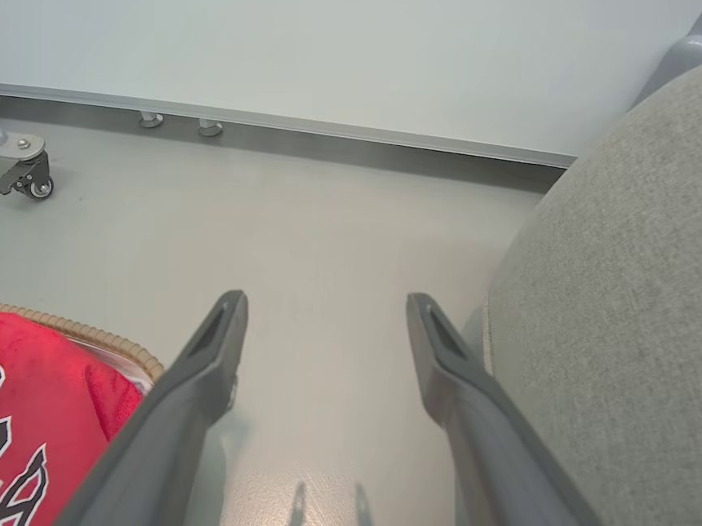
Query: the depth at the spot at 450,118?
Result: 51.6cm
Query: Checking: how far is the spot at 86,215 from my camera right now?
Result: 51.0cm
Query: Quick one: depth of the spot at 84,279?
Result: 45.1cm
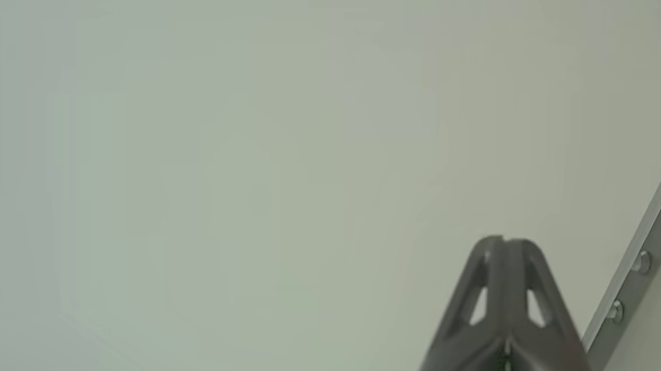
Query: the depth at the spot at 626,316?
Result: 79.6cm
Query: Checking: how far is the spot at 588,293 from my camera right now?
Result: 74.1cm
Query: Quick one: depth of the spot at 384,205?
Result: 70.4cm
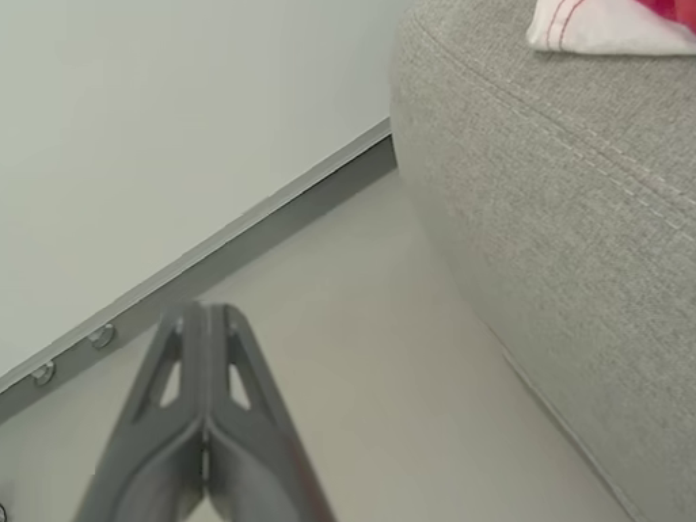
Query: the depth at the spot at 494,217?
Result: 31.5cm
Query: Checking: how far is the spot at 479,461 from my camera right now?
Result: 55.2cm
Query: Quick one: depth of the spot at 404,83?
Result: 37.8cm
